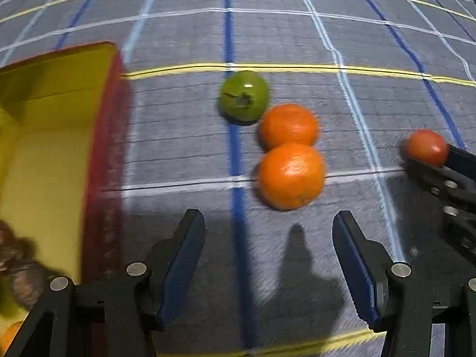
gripper aperture needed for the green fruit @ (244, 91)?
[1] 1.0 cm [2] 2.2 cm [3] 3.4 cm [4] 1.5 cm

[3] 3.4 cm

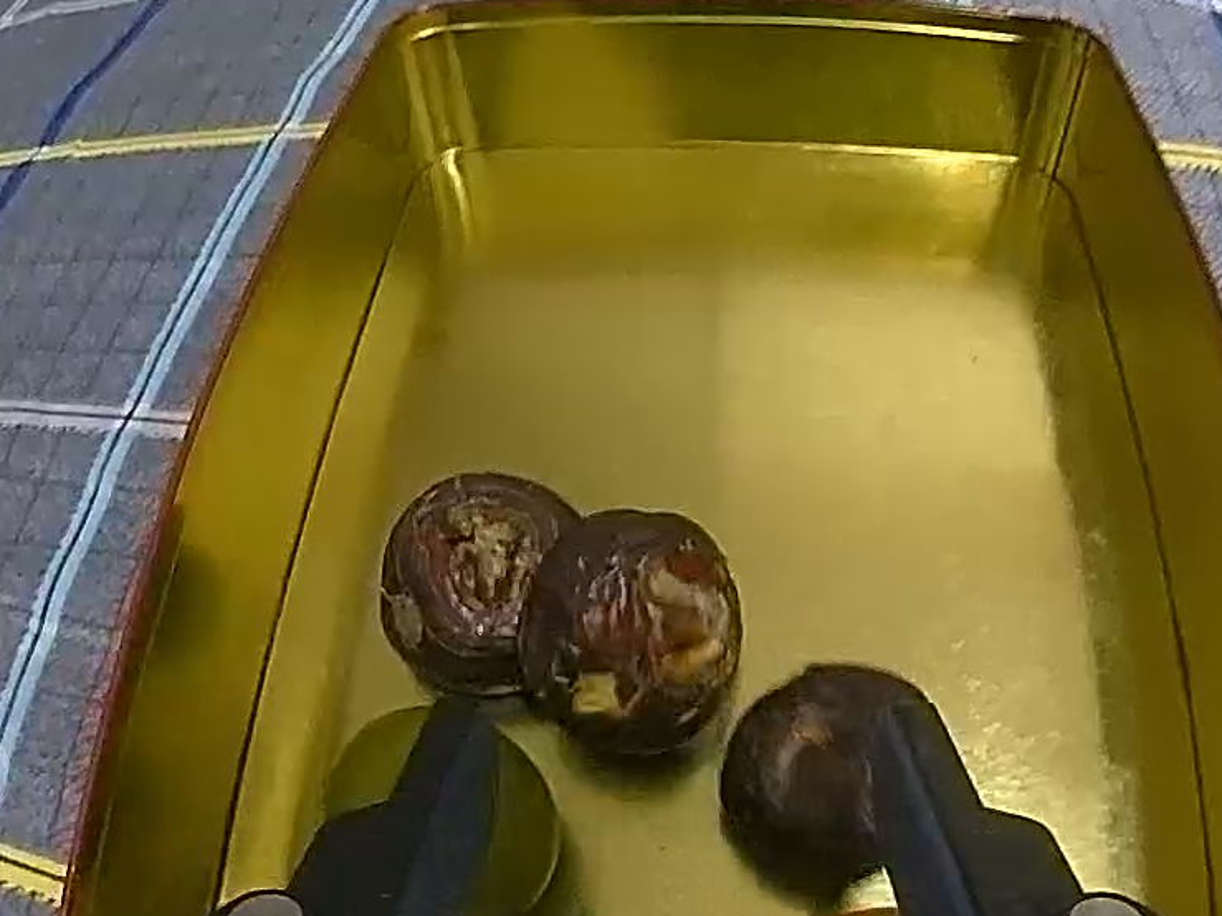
gripper aperture needed for the brown fruit @ (634, 597)?
[1] 3.5 cm [2] 1.8 cm

[1] 3.5 cm

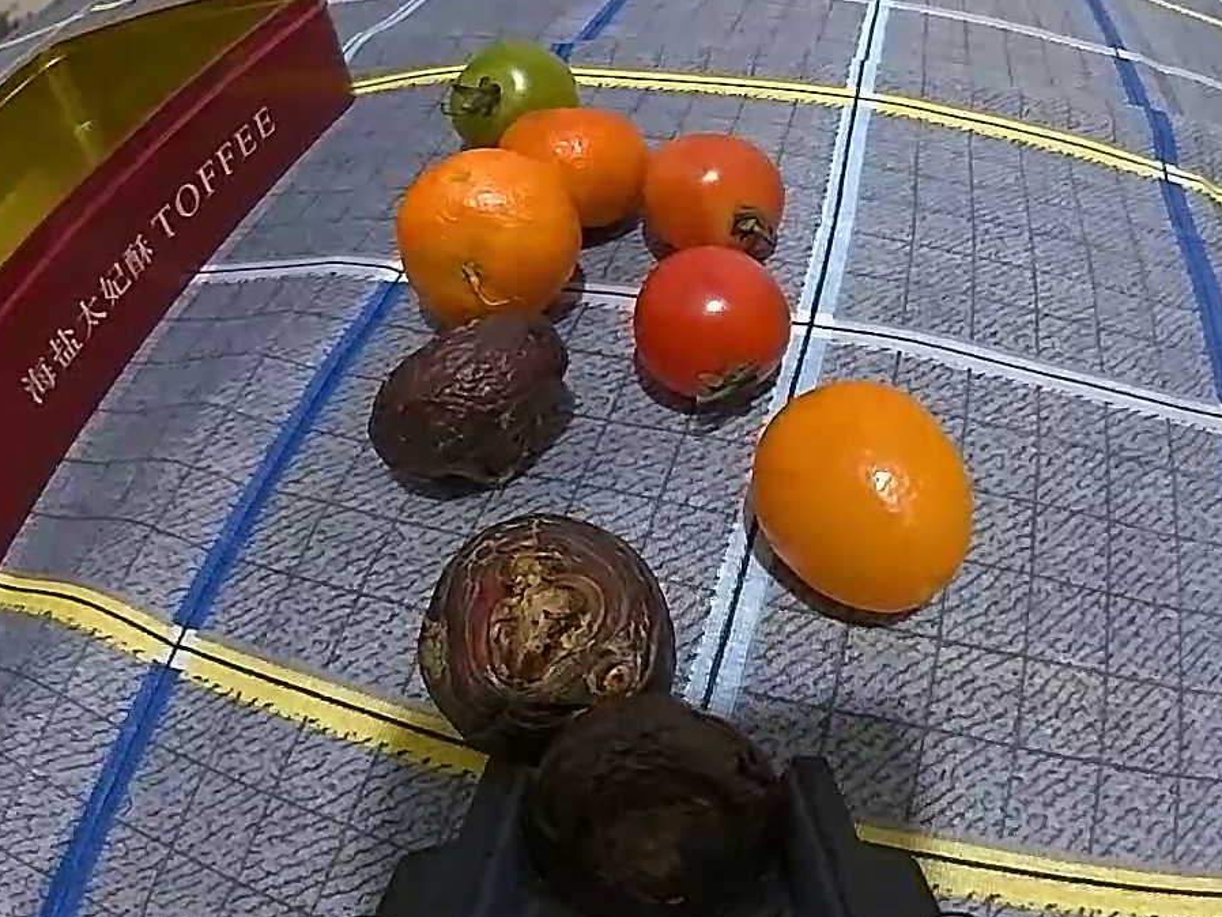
gripper aperture needed for the dark brown fruit @ (472, 404)?
[1] 3.9 cm [2] 1.9 cm

[1] 3.9 cm

